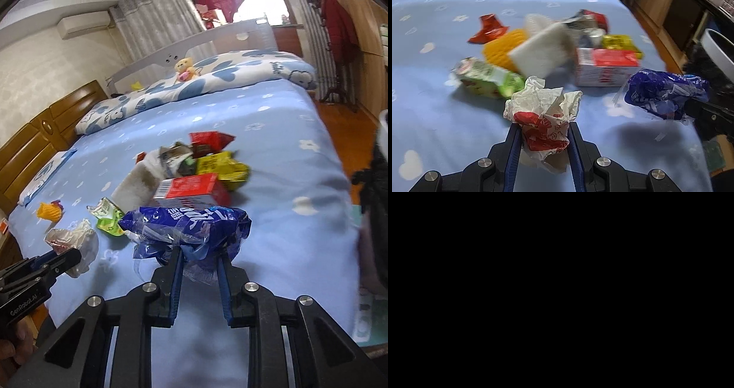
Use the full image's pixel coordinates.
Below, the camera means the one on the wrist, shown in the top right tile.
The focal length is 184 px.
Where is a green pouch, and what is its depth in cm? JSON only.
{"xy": [488, 77], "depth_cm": 23.8}
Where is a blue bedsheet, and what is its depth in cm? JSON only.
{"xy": [423, 116], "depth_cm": 22.7}
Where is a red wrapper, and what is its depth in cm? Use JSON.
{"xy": [489, 29], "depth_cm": 36.3}
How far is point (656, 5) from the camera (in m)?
1.54
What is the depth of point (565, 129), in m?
0.11
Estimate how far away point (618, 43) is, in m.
0.28
